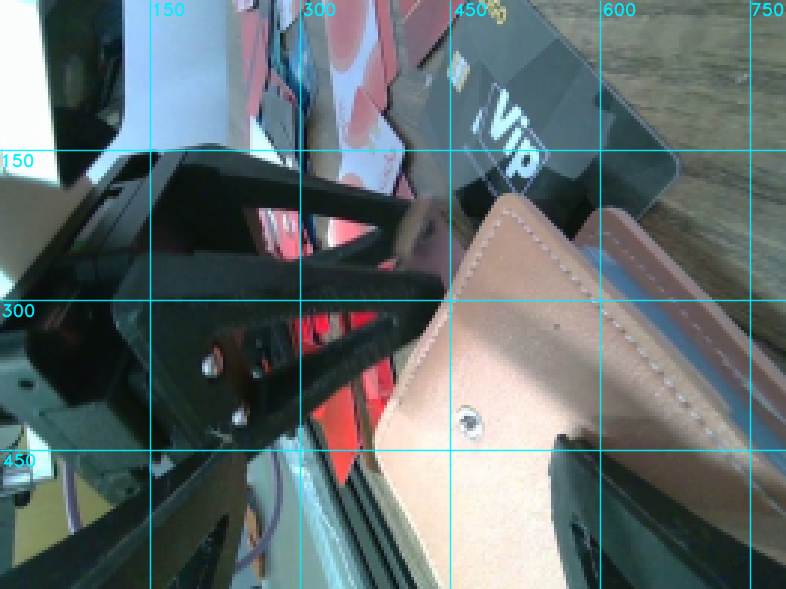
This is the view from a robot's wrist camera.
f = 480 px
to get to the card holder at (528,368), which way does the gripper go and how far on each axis 2.7 cm right / 1.5 cm up / 1.2 cm forward
